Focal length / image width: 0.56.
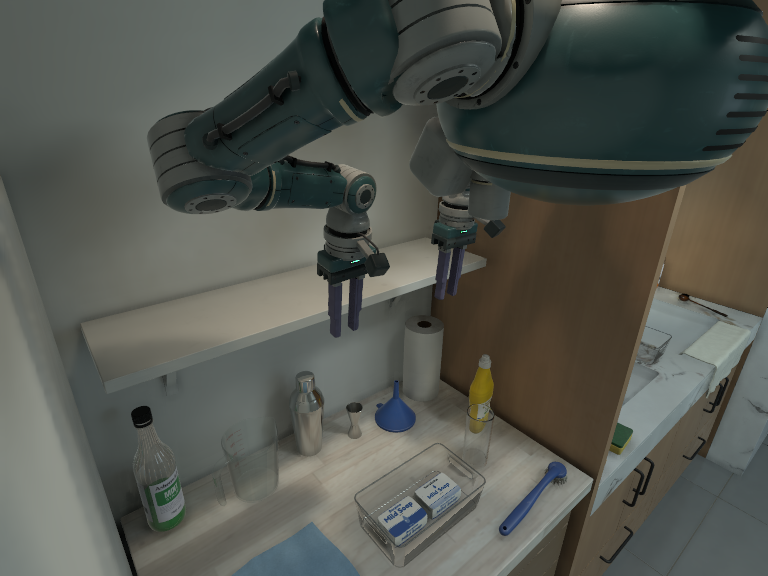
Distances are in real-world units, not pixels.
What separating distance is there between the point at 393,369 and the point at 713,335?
4.515ft

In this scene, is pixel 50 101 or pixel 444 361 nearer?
pixel 50 101

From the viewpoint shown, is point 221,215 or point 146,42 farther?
point 221,215

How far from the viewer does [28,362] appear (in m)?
0.199

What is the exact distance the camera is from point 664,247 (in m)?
0.835

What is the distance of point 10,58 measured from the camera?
0.615 m

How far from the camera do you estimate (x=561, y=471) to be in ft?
3.395

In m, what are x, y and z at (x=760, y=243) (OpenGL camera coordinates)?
(1.614, 0.191, -1.902)

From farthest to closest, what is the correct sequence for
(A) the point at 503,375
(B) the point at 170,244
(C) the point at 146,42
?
(A) the point at 503,375 → (B) the point at 170,244 → (C) the point at 146,42

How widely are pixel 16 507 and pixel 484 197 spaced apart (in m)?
0.514

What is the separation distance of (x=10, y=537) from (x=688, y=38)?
1.334 ft

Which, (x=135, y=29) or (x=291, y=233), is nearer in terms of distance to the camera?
(x=135, y=29)

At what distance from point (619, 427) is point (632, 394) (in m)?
0.414

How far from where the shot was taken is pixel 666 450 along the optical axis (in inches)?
64.45

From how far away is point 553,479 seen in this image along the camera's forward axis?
1.056 m

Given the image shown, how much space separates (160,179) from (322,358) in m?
0.826

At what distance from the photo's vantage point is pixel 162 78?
736 millimetres

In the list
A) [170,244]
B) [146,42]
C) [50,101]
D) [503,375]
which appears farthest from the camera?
[503,375]

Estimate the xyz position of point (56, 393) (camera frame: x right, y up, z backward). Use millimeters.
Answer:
(-244, -79, -331)

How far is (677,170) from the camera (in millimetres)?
350

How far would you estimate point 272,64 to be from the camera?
1.092 ft

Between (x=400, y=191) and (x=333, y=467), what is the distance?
71.0 cm

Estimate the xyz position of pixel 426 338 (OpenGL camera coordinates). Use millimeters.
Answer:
(117, -139, -1225)
